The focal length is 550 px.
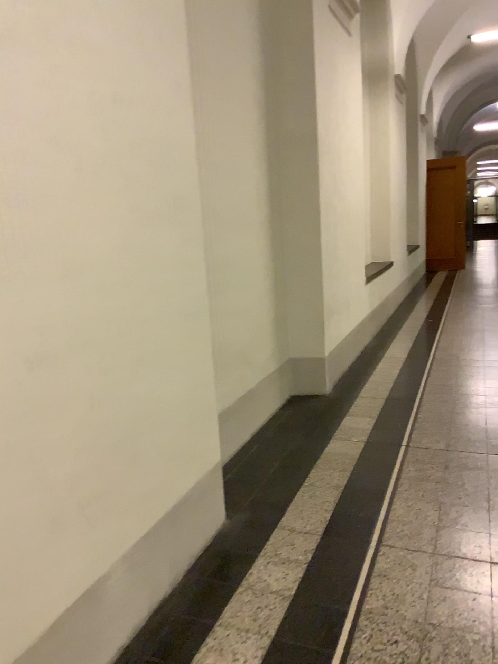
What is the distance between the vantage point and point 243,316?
3314 millimetres

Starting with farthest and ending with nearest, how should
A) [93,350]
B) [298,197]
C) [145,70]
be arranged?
[298,197] > [145,70] > [93,350]

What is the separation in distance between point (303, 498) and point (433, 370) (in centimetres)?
225

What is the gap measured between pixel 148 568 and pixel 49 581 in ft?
1.66

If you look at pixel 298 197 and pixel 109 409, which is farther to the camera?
pixel 298 197

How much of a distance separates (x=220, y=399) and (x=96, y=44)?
1888mm

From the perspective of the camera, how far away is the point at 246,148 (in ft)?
10.9

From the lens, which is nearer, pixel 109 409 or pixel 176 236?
pixel 109 409

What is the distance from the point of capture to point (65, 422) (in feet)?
4.88

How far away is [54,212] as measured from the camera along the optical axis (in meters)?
1.43

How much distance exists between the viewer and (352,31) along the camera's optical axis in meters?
4.71

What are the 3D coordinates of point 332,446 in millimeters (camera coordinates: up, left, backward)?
(-700, -485, -3170)

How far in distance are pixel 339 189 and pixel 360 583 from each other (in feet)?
10.3

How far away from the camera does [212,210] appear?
292 centimetres

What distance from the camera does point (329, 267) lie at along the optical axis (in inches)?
164

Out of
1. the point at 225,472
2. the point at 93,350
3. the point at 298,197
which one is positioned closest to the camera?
the point at 93,350

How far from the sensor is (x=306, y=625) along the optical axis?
178cm

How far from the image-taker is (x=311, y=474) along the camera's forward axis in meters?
2.84

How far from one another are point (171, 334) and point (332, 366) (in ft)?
8.29

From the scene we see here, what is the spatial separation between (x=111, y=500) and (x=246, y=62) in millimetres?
2671

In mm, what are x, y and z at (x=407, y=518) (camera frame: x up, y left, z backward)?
(-831, -682, -2357)

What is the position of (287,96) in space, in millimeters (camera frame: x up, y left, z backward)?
(1565, -274, -3766)
